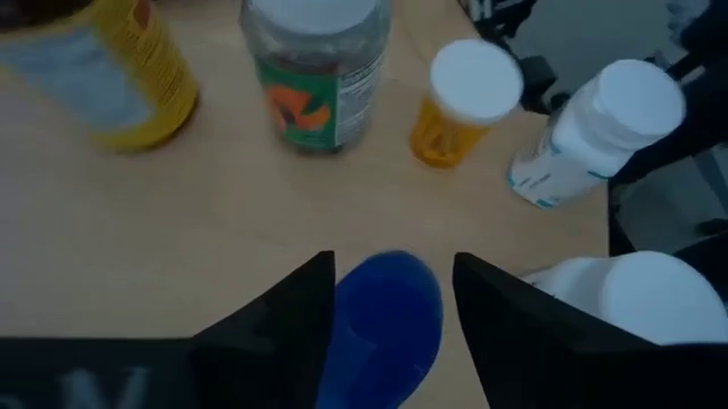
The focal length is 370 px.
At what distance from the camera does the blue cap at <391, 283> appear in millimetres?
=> It's roughly 120 mm from the lens.
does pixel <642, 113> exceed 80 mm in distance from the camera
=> yes
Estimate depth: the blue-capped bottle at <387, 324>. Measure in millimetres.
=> About 115 mm from the camera.
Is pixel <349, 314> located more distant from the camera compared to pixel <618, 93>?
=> no
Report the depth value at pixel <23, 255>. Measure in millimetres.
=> Roughly 194 mm from the viewpoint.
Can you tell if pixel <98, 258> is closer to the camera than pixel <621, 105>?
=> no
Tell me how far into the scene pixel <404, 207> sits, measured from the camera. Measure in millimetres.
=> I'd estimate 222 mm.
